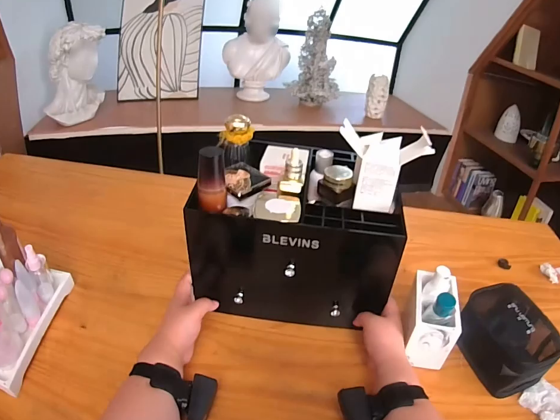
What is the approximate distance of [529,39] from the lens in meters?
1.52

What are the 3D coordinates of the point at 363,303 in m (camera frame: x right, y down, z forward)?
(0.124, 0.144, 0.532)

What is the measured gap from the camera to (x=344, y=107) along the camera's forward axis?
7.487 feet

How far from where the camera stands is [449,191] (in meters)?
2.37

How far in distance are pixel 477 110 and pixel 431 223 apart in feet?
5.31

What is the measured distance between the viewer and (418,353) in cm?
46.6

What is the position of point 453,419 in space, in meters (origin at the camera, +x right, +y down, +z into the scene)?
(0.224, 0.297, 0.405)

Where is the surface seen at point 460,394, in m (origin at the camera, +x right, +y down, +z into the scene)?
(0.249, 0.276, 0.437)

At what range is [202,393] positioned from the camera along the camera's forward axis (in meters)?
0.41

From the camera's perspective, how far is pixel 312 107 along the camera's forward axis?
2.35 m

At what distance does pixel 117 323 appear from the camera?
19.96 inches

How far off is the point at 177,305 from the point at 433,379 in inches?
15.04

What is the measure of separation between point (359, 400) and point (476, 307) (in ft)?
0.80

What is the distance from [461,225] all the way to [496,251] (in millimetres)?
115

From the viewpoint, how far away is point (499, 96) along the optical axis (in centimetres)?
193.5

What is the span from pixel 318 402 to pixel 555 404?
0.38 meters

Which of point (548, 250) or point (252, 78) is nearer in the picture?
point (548, 250)

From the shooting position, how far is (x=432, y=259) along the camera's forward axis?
71.7 centimetres

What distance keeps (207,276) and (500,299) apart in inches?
18.07
